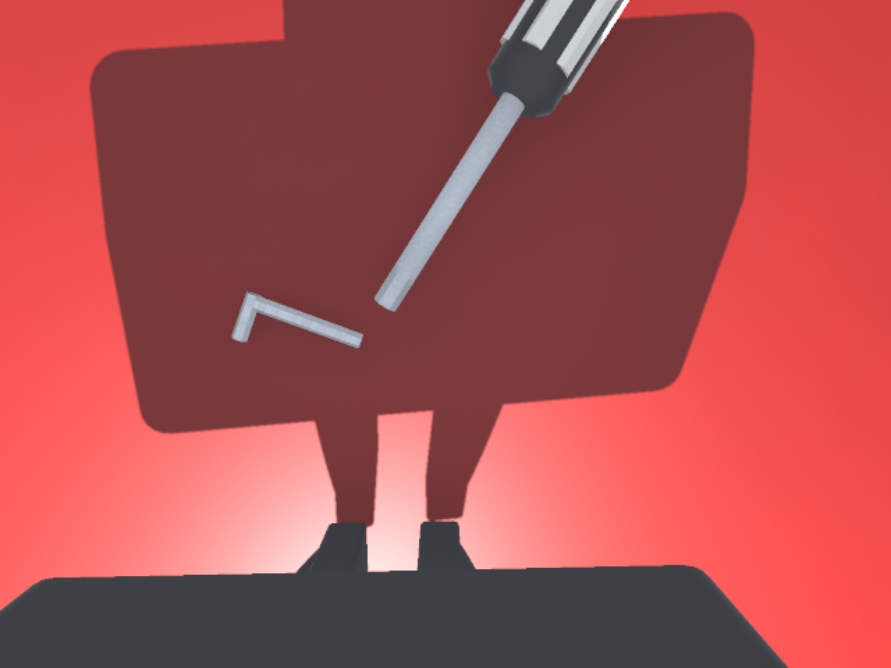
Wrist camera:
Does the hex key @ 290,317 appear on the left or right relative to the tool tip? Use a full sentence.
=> From the hand's current position, the hex key @ 290,317 is to the left.
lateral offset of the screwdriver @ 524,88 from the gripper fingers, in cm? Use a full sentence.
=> The lateral move that lines the hand up with the screwdriver @ 524,88 is 3 cm right.
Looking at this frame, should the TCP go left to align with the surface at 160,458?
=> Yes.
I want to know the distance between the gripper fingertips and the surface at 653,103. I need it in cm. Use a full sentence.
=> Distance from the claw tips to the surface at 653,103 is estimated at 15 cm.
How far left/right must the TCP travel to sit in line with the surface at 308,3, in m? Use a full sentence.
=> Relative to the jaws, the side-to-side position of the surface at 308,3 is 0.02 m left.
